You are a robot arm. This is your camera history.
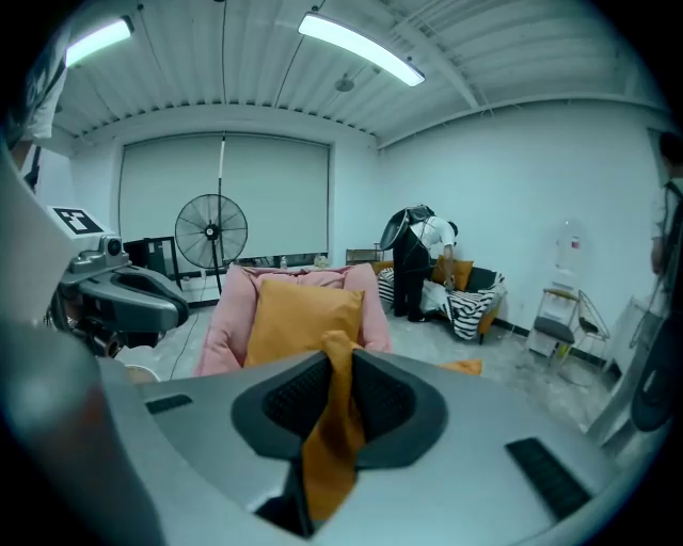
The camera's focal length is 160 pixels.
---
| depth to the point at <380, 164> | 2.80 m. |
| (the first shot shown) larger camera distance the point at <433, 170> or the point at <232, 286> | The point at <433, 170>. |
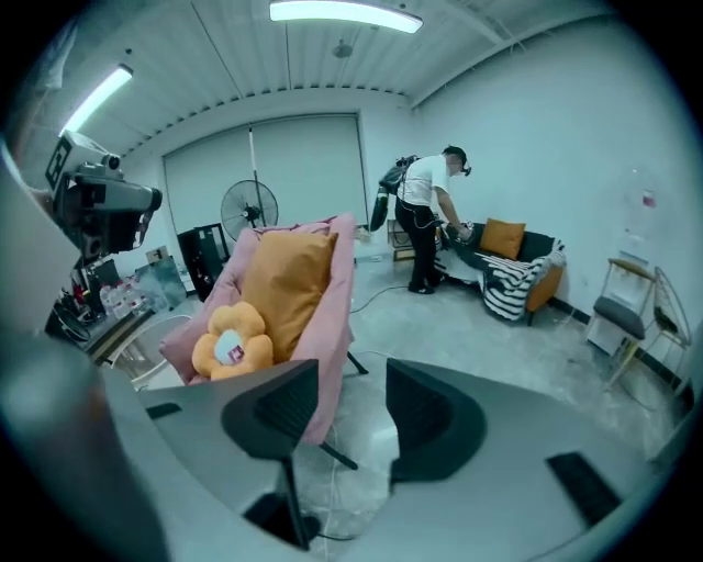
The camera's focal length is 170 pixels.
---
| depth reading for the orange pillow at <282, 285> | 0.55 m. |
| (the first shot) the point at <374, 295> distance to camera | 0.58 m. |
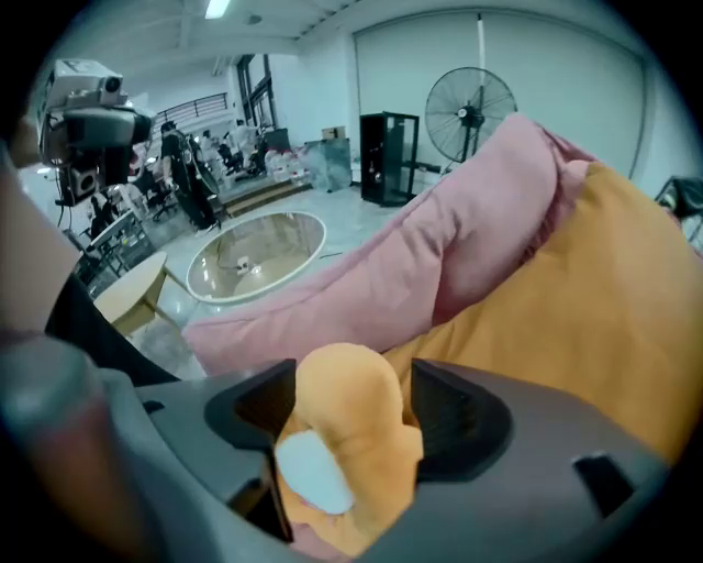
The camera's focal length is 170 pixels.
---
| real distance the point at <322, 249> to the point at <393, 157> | 1.67 m. |
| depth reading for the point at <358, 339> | 0.22 m. |
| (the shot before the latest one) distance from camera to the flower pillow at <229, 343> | 0.43 m. |
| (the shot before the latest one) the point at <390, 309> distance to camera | 1.47 m. |
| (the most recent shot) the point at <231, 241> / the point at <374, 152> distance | 1.83 m. |
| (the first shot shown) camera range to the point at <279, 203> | 2.32 m. |
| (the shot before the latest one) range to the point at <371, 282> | 2.04 m. |
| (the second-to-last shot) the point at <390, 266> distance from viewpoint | 2.51 m. |
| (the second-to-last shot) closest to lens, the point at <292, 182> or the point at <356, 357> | The point at <356, 357>. |
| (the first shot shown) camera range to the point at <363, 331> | 0.52 m. |
